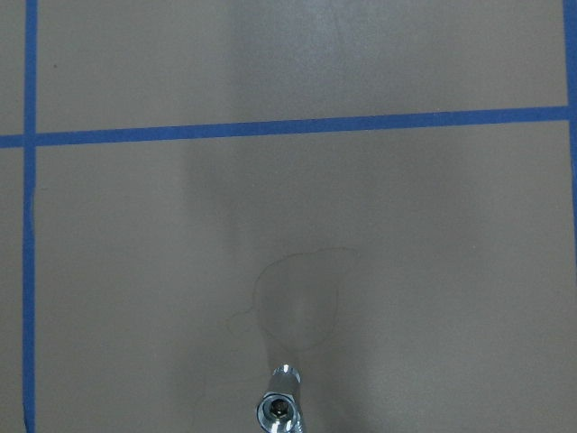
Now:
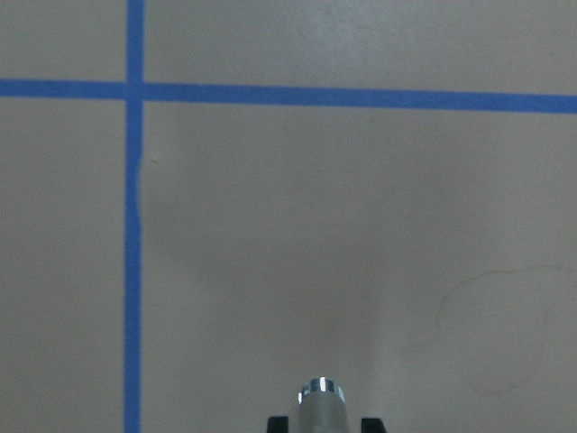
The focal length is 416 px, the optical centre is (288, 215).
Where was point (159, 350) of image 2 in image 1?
[51, 329]
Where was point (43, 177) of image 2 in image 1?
out of view
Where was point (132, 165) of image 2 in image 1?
[29, 193]
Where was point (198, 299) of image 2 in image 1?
[78, 289]
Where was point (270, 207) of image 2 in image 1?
[126, 217]
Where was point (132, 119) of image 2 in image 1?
[28, 160]
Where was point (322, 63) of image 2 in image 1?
[159, 110]
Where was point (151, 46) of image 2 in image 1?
[40, 107]
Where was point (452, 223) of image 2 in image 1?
[259, 220]
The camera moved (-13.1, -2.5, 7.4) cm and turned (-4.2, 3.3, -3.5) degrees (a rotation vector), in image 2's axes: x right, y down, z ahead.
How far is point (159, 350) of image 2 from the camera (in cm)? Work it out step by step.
Match in image 1: (51, 329)
Lens distortion: small
Corrected for the turn = (51, 329) rotated by (4.2, -3.3, 3.5) degrees = (17, 285)
Disparity in x = 17 − 159 = -142 px
Pixels from centre = 17 − 288 = -271 px
Depth = (focal length × move right − pixels from centre × move ahead) ÷ disparity = (416 × (-13.1) − (-271) × 7.4) ÷ (-142) = (-5449.6 − (-2005.4)) ÷ (-142) = -3444.2 ÷ (-142) = 24.3 cm
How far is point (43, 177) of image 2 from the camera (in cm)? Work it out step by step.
Match in image 1: out of view, so can't triangulate
Estimated depth ≈ 23.7 cm
